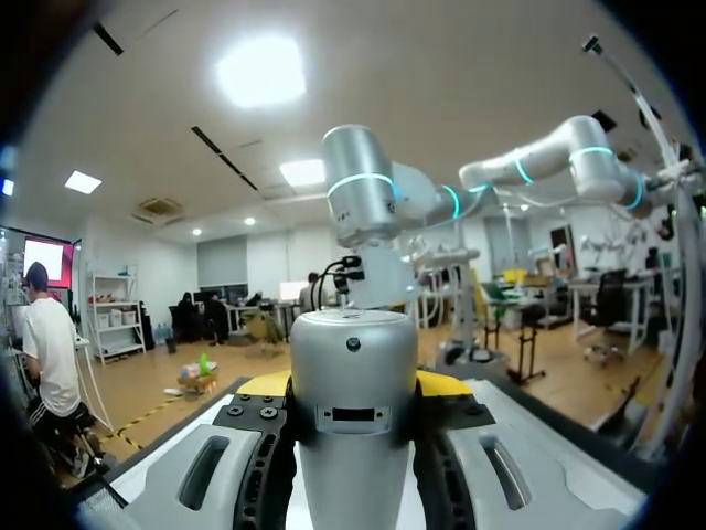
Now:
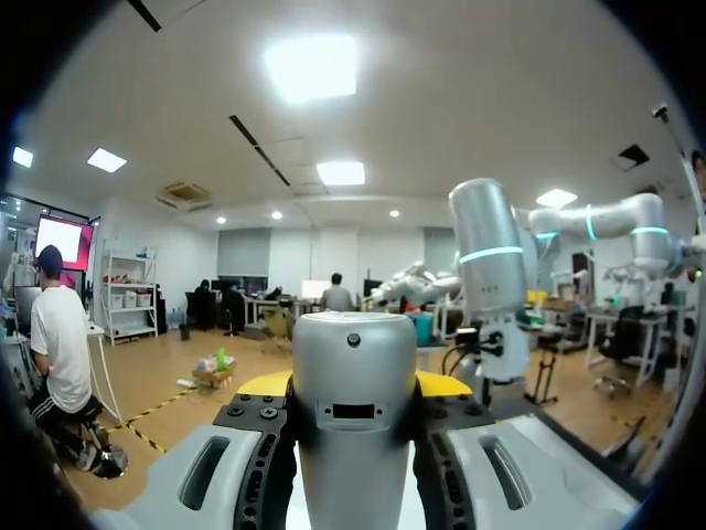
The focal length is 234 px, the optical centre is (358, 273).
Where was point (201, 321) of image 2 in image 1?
[186, 333]
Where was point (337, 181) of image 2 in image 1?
[301, 181]
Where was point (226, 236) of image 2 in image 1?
[204, 248]
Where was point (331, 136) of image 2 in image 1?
[289, 136]
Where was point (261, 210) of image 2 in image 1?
[234, 217]
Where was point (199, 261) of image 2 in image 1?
[179, 274]
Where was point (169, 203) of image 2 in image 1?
[145, 219]
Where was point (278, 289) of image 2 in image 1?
[258, 294]
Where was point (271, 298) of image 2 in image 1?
[252, 304]
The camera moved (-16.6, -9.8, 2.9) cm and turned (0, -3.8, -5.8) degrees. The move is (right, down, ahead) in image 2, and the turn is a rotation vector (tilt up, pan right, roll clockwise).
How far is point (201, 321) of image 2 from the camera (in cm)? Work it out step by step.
Same point in image 1: (186, 333)
Lens distortion: too large to triangulate
Estimated depth: about 424.0 cm
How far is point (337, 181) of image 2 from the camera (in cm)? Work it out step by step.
Same point in image 1: (301, 181)
Lens distortion: too large to triangulate
Estimated depth: about 323.0 cm
